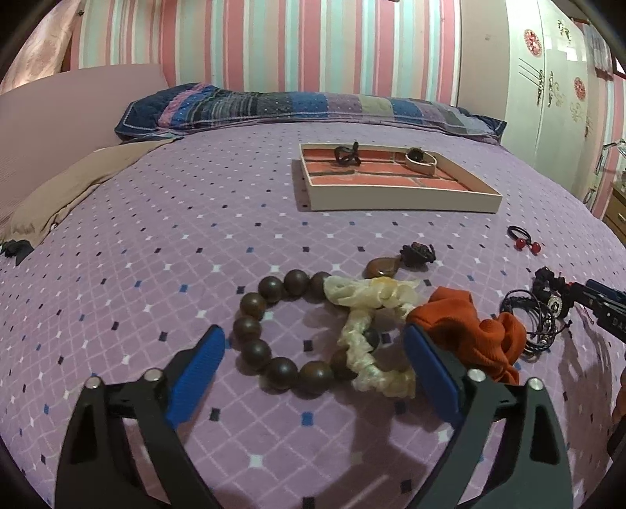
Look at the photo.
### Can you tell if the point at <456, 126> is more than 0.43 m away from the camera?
Yes

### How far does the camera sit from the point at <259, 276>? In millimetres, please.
201 mm

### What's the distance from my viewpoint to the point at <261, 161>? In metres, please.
0.480 m

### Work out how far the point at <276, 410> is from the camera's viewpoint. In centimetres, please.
11.5 cm

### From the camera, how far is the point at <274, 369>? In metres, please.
0.122 m

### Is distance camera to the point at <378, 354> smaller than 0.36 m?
Yes

